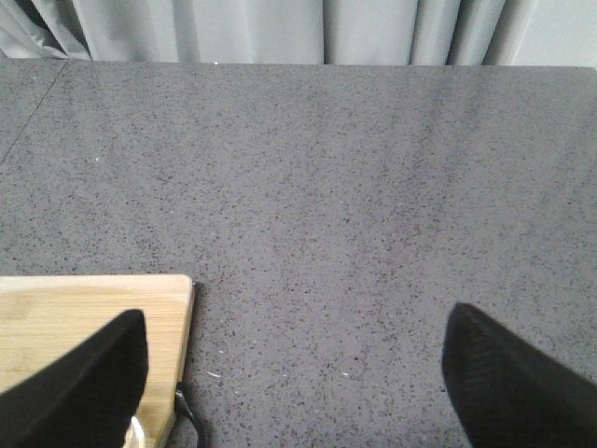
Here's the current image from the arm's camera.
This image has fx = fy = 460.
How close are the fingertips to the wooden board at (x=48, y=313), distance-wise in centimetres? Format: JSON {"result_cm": 27.3}
